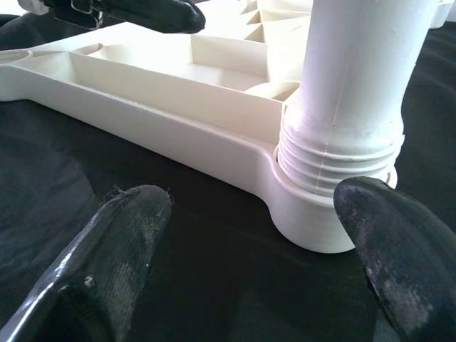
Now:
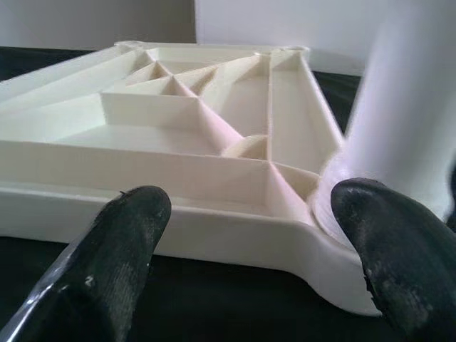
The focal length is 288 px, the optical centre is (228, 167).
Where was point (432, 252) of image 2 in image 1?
on the gripper
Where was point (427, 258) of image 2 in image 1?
on the gripper
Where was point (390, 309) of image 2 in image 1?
on the gripper
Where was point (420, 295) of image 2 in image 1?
on the gripper
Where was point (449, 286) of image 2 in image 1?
on the gripper
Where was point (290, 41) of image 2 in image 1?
out of view
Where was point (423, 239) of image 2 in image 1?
on the gripper
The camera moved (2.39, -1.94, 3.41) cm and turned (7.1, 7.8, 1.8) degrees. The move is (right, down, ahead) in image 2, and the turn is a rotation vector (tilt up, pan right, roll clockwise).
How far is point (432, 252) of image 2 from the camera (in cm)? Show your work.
Same point in image 1: it moves with the camera, so can't triangulate
Estimated depth ~ 6.0 cm
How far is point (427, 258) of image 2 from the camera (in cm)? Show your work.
Same point in image 1: it moves with the camera, so can't triangulate
Estimated depth ~ 6.1 cm
